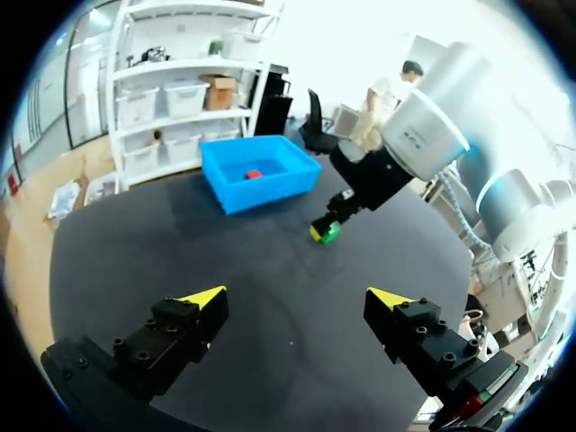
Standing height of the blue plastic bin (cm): 6.9
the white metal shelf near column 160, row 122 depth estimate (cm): 88.6
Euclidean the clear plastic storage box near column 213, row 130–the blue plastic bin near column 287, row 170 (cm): 127.9
